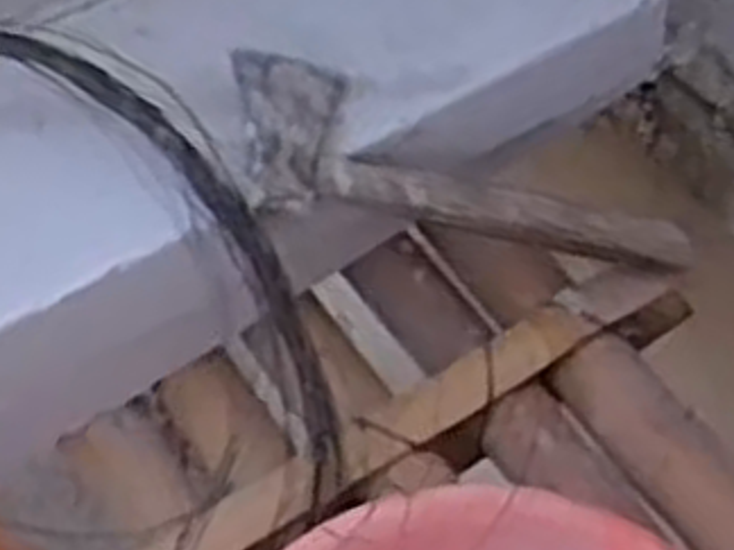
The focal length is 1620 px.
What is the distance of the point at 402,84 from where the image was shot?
1.02m

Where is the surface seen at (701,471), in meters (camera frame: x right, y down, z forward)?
(0.215, 0.127, 1.043)

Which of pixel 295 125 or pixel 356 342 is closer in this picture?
pixel 295 125

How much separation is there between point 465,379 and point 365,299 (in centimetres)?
11.9

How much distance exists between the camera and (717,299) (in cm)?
137.2

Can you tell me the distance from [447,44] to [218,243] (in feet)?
0.68

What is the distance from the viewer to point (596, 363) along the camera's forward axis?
1061 mm

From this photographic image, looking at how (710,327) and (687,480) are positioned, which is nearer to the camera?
(687,480)

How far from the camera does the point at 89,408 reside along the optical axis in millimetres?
1066

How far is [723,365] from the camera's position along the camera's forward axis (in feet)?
4.59

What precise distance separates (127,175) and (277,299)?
123mm

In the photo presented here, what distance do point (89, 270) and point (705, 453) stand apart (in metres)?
0.41

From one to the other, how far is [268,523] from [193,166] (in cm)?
23.0

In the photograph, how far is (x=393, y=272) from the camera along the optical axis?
113.6cm

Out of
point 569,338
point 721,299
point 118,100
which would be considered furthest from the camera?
point 721,299

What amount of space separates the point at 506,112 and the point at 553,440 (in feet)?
0.71

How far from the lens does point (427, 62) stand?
3.453 ft

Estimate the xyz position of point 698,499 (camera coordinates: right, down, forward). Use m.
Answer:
(0.214, 0.144, 1.044)

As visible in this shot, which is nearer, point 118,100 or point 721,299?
point 118,100

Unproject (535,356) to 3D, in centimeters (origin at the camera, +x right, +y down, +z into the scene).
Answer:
(11.1, 5.3, 105.8)

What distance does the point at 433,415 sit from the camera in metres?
1.06

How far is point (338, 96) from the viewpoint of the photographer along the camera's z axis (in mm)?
1003

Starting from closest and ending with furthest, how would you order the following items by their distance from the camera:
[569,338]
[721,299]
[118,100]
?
[118,100]
[569,338]
[721,299]
